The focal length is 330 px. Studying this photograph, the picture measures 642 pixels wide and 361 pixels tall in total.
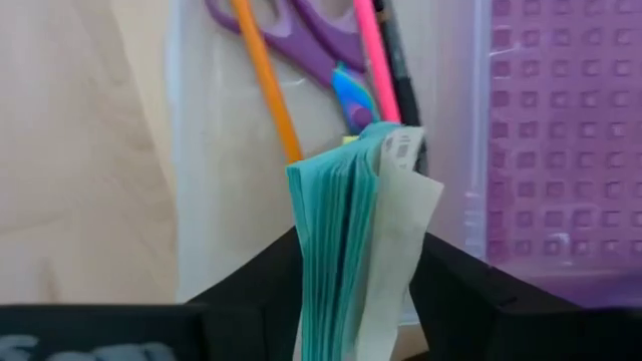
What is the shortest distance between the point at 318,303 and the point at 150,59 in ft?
0.456

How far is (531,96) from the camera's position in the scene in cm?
17.9

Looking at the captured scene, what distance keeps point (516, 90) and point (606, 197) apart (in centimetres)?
8.4

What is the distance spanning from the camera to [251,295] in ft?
0.200

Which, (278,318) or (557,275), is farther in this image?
(557,275)

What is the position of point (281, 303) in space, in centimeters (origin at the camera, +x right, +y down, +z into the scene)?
(-0.9, 2.6, 7.1)

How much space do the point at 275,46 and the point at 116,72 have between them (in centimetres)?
7.6

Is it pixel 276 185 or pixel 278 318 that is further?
pixel 276 185

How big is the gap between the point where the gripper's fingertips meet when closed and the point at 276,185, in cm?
7.3

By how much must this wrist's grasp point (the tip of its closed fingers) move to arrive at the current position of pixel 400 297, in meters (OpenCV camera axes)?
(0.011, 0.014, -0.018)

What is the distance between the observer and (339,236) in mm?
90

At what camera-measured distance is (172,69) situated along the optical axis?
0.158 meters

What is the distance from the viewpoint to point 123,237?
159 millimetres

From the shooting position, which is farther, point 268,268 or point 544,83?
point 544,83

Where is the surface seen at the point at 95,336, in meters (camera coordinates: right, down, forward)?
(-0.025, 0.017, 0.036)

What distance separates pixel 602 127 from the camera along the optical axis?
183 mm

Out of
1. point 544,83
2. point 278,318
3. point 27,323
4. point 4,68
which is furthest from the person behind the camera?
point 544,83

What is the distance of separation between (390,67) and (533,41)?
0.085 metres

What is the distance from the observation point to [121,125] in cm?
15.5

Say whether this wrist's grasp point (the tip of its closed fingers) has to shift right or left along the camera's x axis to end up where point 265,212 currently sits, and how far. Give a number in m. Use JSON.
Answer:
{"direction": "left", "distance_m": 0.041}

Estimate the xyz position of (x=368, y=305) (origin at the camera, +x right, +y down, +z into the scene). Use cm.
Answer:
(1.3, 3.5, 9.3)

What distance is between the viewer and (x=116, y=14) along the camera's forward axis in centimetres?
15.1

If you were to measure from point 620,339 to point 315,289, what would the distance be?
6.9cm

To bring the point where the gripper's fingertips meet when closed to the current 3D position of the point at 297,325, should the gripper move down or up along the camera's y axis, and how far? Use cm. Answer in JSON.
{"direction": "down", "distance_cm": 2.1}

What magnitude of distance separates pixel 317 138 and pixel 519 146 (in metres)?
0.113

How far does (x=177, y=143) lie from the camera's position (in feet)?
0.526

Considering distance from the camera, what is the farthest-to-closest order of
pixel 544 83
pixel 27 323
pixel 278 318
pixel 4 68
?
pixel 544 83 → pixel 4 68 → pixel 278 318 → pixel 27 323
